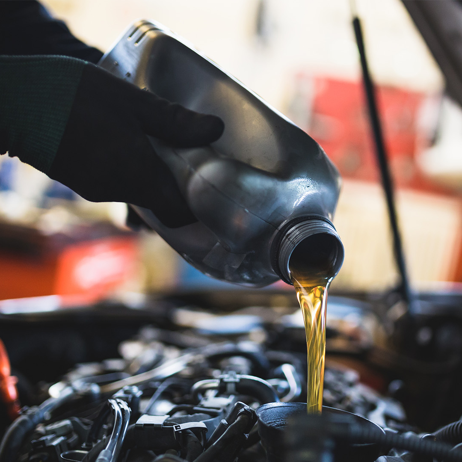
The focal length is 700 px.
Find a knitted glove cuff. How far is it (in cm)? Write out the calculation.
Pixel: (27, 105)
Opposite edges: (10, 155), (44, 56)
Size in pixels = sqrt((44 - 10)^2 + (155 - 56)^2) = 105 px
Real size ≈ 8.1 cm
Distance from the camera = focal length * real size / size in pixels = 700 * 8.1 / 105 = 54.0 cm
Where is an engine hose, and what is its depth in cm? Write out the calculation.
Pixel: (239, 386)
Opposite edges: (193, 385), (276, 392)
Size in pixels = sqrt((276 - 193)^2 + (392 - 385)^2) = 83 px
Real size ≈ 7.5 cm
Distance from the camera = focal length * real size / size in pixels = 700 * 7.5 / 83 = 63.3 cm
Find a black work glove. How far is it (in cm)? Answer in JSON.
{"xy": [90, 131], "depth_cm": 54.0}
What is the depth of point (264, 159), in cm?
55.9
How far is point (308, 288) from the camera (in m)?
0.564
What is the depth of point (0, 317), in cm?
81.7
